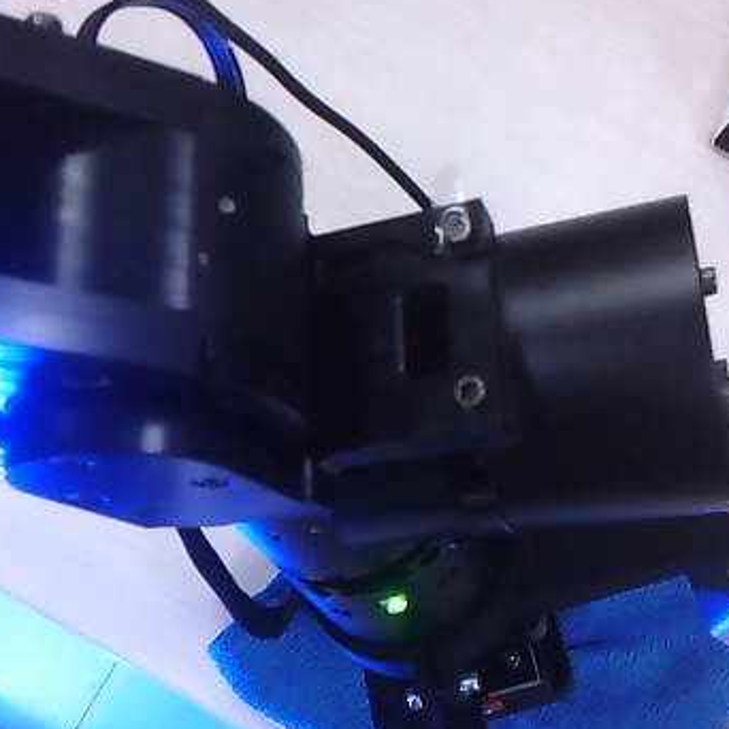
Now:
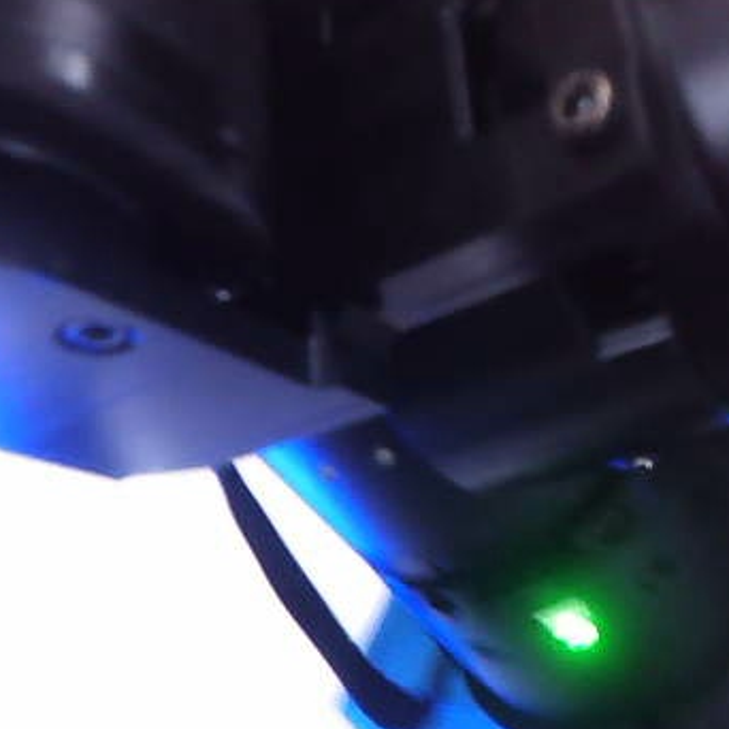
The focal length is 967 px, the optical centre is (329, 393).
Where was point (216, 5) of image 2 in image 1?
moved
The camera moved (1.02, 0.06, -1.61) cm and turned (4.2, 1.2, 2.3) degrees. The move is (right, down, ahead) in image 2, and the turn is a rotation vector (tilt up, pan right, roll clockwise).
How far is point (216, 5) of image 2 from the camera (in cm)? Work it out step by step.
In image 1: it moved, so can't triangulate
Depth ≈ 8.1 cm
